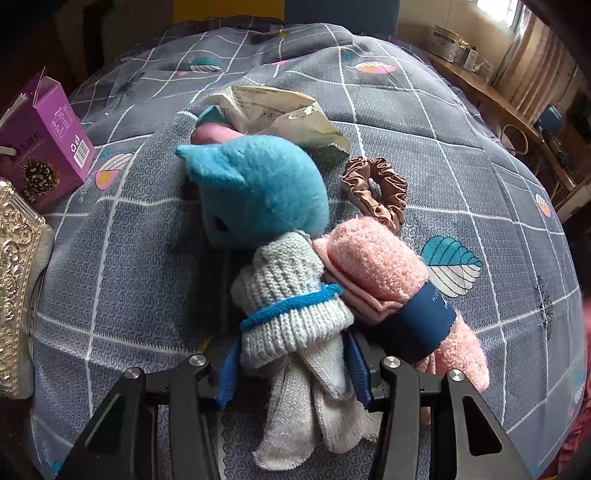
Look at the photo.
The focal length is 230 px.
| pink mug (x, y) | Can't see any pink mug. |
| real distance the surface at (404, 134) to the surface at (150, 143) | 0.26 meters. |
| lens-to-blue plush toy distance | 0.09 meters. |
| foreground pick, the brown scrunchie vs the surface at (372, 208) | The surface at (372, 208). |
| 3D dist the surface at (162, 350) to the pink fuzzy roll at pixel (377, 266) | 0.12 meters. |
